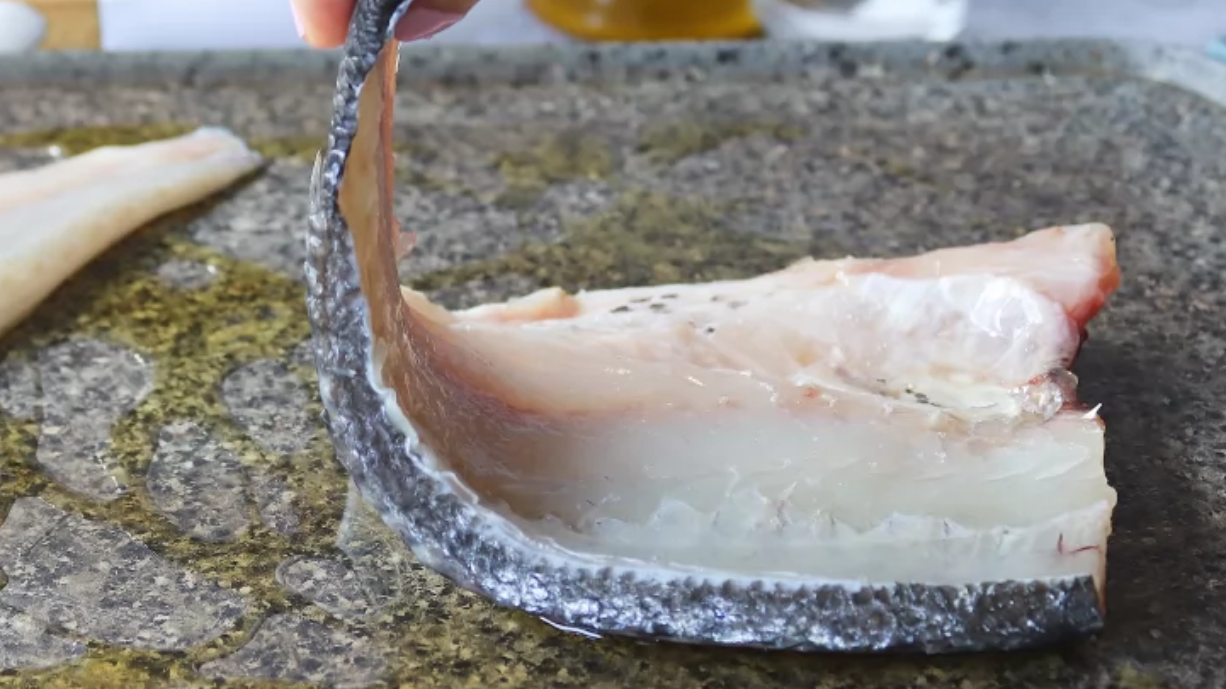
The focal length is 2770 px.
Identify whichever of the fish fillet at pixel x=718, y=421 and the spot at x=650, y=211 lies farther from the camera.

The spot at x=650, y=211 is further.

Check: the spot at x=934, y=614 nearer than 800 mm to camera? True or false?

true

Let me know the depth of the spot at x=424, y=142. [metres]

I'd say 0.574 m.

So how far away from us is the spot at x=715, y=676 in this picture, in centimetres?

It's about 44.0 cm away.

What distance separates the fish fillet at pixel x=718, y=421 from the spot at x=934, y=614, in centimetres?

Somewhere around 5.5 cm.

